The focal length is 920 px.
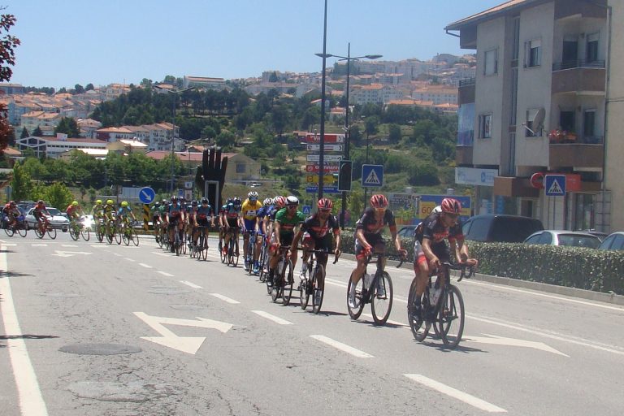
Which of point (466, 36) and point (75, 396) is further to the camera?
point (466, 36)

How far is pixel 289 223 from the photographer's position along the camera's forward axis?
48.5 feet

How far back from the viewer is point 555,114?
125 ft

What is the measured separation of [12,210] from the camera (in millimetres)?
41906

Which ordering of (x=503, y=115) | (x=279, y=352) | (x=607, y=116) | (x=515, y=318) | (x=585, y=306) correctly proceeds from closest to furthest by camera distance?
(x=279, y=352) < (x=515, y=318) < (x=585, y=306) < (x=607, y=116) < (x=503, y=115)

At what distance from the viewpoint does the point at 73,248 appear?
3125 cm

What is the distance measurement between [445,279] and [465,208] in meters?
25.2

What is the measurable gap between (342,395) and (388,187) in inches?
2734

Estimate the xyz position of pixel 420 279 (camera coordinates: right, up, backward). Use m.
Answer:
(1.26, -0.83, -10.71)

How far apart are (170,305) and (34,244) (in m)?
21.3

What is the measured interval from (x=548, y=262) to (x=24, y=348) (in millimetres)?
13252

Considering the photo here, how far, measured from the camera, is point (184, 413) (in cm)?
705

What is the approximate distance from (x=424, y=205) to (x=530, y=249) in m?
14.7

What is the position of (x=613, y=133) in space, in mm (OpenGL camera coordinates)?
(11585, 2853, -35406)

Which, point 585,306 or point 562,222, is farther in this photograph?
point 562,222

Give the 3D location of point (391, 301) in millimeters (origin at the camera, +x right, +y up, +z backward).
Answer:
(1047, -1230, -12195)

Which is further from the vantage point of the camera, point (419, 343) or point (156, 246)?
point (156, 246)

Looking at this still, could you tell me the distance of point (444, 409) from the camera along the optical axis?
727cm

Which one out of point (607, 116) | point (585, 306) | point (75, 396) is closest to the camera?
point (75, 396)

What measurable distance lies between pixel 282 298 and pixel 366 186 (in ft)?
58.7

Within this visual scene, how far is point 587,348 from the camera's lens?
11070 mm

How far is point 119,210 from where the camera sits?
3522 centimetres

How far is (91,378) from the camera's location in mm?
8281
